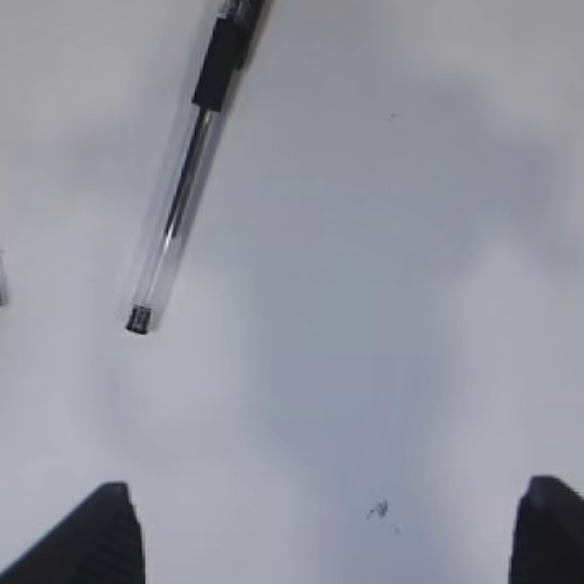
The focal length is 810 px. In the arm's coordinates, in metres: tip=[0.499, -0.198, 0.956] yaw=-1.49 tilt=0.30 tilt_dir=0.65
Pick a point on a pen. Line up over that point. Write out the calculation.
Pen: at (228, 55)
Spot straight below the gripper: (390, 326)
Gap right in the image ≈ -0.056 m
Gap up in the image ≈ 0.092 m
Image right, in the arm's axes = (cos(yaw), sin(yaw)) = (cos(-1.49), sin(-1.49)) = (0.081, -0.997)
Image up, in the arm's axes = (-sin(yaw), cos(yaw)) = (0.997, 0.081)
Move = gap right × image right + gap up × image up = -0.056 × (0.081, -0.997) + 0.092 × (0.997, 0.081) = (0.087, 0.063) m
Target = tip + move = (0.499, -0.198) + (0.087, 0.063) = (0.586, -0.135) m
Length of the move = √(0.087² + 0.063²) = 0.107 m
Lined up to begin with (within 0.02 m)? 0.107 ≥ 0.02, so no
